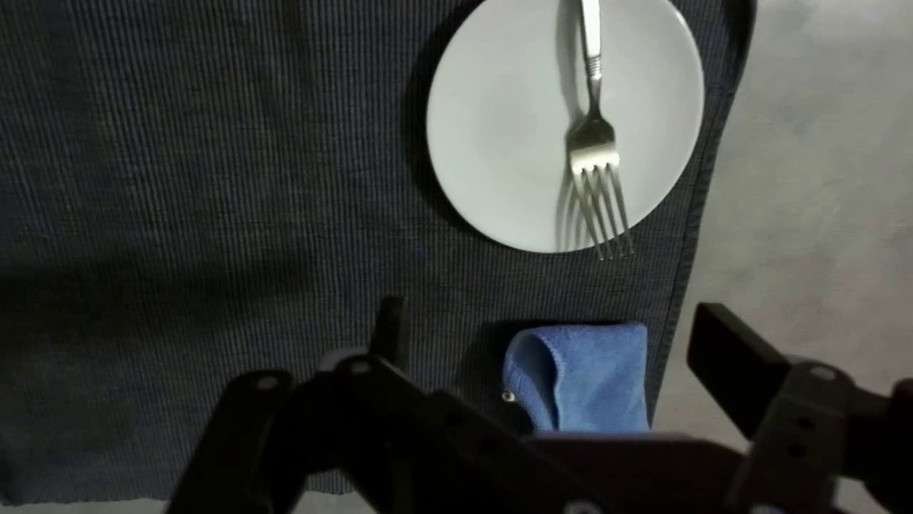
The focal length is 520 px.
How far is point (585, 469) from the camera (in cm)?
8.7
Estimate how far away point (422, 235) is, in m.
0.29
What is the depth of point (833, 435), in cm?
8.8
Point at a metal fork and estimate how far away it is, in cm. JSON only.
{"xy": [594, 136], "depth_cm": 26.1}
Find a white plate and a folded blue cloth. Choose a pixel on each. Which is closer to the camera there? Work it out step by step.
White plate: pixel (498, 128), depth ≈ 26.0 cm
Folded blue cloth: pixel (606, 379), depth ≈ 30.4 cm
Compare the depths: 26.0 < 30.4
Answer: white plate
